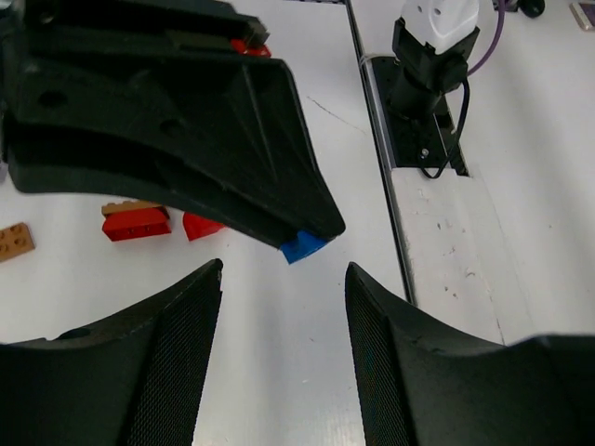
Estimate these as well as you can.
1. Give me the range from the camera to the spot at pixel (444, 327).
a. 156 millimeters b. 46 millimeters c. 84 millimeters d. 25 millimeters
c
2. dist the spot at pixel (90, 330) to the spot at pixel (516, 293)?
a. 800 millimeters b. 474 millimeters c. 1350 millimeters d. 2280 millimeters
b
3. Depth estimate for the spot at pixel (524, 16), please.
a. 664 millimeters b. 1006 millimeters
a
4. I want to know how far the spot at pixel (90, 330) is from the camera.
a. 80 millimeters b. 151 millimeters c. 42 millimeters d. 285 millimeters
a
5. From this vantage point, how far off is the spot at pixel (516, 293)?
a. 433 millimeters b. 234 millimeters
a
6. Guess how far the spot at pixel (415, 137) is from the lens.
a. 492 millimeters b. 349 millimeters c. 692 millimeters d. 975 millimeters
a
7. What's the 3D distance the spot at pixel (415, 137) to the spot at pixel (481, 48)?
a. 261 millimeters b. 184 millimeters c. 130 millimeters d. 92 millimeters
a
